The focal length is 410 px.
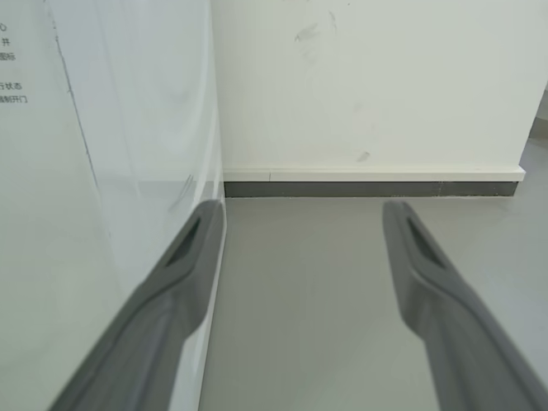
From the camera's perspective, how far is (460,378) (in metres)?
0.070

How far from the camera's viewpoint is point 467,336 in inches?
2.88

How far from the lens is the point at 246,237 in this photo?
859 millimetres

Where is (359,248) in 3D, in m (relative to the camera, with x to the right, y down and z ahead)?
(0.172, 0.086, 0.821)

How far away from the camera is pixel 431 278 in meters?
0.085

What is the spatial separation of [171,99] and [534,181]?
982 millimetres

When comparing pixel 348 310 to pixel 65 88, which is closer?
pixel 65 88

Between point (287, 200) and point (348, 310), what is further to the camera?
point (287, 200)

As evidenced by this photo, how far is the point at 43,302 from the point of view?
11.37 inches

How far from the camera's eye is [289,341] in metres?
0.653

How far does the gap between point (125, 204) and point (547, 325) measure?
0.703 metres

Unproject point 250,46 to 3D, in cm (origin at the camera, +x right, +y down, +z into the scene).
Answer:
(-4.6, -30.8, 78.0)

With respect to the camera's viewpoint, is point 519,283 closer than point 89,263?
No

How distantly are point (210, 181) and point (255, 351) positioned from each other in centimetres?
27.4

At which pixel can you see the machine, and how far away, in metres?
[20,186], 0.232 metres

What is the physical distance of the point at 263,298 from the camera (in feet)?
2.385

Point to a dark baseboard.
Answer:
(366, 189)

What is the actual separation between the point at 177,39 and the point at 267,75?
1.324ft

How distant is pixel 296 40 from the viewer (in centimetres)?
76.8
